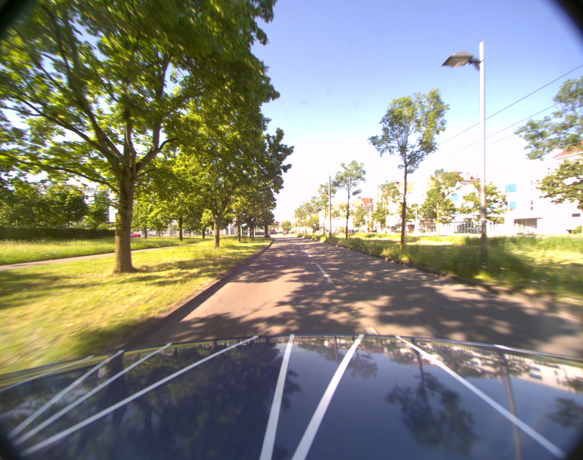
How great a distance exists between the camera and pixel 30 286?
20.4ft

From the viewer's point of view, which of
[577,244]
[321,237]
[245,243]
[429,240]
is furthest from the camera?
[321,237]

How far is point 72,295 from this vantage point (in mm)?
5438

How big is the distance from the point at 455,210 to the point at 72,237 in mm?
67374

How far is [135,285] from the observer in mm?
6171

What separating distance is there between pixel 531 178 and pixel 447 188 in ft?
110

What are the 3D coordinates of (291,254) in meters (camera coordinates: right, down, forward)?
(-0.05, 1.58, 14.42)

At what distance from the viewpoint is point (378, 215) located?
6226cm

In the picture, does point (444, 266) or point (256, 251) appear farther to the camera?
point (256, 251)

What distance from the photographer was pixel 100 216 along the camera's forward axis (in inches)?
1690

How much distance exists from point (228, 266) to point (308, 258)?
16.2ft

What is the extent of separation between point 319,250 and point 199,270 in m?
10.2

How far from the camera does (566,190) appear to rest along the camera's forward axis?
22.1 metres

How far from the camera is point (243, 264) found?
9709 millimetres

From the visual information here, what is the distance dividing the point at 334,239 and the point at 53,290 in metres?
19.7

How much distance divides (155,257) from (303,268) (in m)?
9.68

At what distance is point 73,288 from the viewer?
6.05 metres

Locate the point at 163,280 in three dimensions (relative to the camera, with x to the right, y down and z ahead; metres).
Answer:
(-4.30, 1.62, 6.84)

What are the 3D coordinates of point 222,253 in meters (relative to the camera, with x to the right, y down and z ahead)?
(-4.24, 1.31, 12.38)

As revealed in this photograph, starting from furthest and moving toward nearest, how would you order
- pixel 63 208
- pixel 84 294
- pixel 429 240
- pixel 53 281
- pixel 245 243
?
pixel 63 208
pixel 245 243
pixel 429 240
pixel 53 281
pixel 84 294

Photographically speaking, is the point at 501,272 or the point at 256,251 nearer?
the point at 501,272

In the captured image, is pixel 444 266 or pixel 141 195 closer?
pixel 444 266

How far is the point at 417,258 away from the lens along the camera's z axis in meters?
7.77
